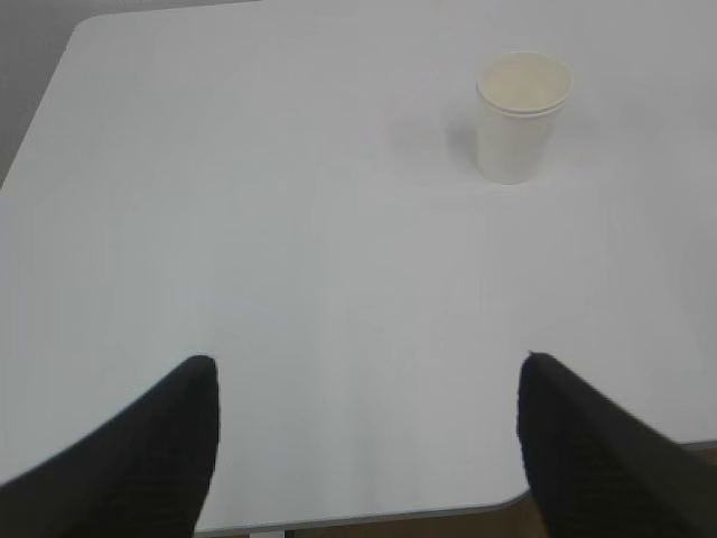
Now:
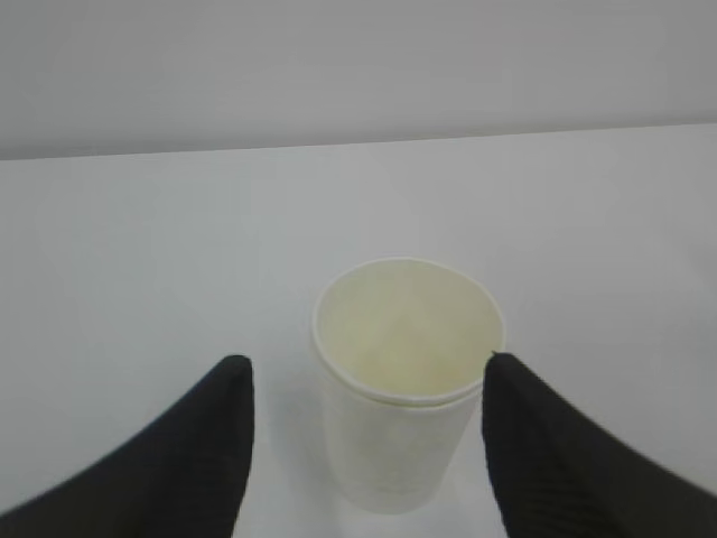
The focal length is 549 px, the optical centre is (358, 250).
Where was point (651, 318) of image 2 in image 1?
[695, 101]
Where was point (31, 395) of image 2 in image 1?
[335, 125]
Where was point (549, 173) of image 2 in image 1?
out of view
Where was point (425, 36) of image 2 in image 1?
out of view
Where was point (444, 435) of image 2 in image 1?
[535, 133]
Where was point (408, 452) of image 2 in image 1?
[517, 141]
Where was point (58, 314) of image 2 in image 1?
[337, 89]
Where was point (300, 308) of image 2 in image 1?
[466, 90]
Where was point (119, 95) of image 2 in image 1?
out of view
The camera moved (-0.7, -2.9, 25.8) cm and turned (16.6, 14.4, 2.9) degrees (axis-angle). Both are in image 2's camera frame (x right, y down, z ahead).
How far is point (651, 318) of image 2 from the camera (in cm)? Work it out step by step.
In image 1: (695, 101)
Lens distortion: small
With the camera's turn undone = (695, 101) rotated by (-16.6, -14.4, -2.9) degrees = (516, 260)
Parallax in x = 516 - 651 = -135 px
Pixels from centre = 516 - 358 = 158 px
Depth = (focal length * move right - pixels from centre * move ahead) / parallax = (549 * (-0.7) - 158 * 25.8) / (-135) = (-384.3 - 4076.4) / (-135) = -4460.7 / (-135) = 33.0 cm
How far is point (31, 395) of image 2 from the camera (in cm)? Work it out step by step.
In image 1: (335, 125)
Lens distortion: small
With the camera's turn undone = (335, 125) rotated by (-16.6, -14.4, -2.9) degrees = (191, 290)
Parallax in x = 191 - 31 = 160 px
Pixels from centre = 191 - 358 = -167 px
Depth = (focal length * move right - pixels from centre * move ahead) / parallax = (549 * (-0.7) - (-167) * 25.8) / 160 = (-384.3 - (-4308.6)) / 160 = 3924.3 / 160 = 24.5 cm
